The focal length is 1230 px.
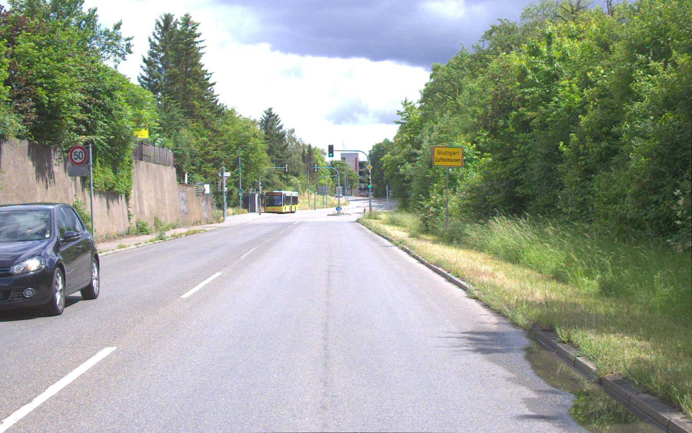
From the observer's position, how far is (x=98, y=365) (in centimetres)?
1097

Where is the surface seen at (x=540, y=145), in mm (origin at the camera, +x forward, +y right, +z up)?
(35335, 5630, 1887)

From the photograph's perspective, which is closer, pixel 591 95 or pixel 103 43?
pixel 591 95

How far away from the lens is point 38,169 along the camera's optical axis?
3620 centimetres

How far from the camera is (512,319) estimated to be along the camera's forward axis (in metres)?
15.3

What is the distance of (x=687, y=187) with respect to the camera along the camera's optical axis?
75.3 feet

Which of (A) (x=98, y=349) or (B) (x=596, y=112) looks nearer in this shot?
(A) (x=98, y=349)

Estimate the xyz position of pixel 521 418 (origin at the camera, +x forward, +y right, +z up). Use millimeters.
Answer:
(8626, 1241, -1430)

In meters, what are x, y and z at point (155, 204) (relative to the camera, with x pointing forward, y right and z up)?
(58.59, -8.94, 0.35)

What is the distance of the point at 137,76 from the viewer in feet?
165

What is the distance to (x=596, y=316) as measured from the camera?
1360 centimetres

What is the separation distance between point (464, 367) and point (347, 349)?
1492 mm

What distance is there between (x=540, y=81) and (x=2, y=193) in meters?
15.8

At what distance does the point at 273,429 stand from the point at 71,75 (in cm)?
3095

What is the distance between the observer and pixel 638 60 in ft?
91.7

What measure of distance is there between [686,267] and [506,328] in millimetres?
5521

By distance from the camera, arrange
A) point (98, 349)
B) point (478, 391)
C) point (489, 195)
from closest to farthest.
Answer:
point (478, 391) < point (98, 349) < point (489, 195)

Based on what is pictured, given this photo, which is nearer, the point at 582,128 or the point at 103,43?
the point at 582,128

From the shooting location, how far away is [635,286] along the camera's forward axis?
17764 millimetres

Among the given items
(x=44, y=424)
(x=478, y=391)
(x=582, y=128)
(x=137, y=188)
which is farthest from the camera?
(x=137, y=188)

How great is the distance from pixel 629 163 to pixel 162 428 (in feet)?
68.5

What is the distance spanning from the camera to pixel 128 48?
1835 inches

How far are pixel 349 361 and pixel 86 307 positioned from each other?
685 cm
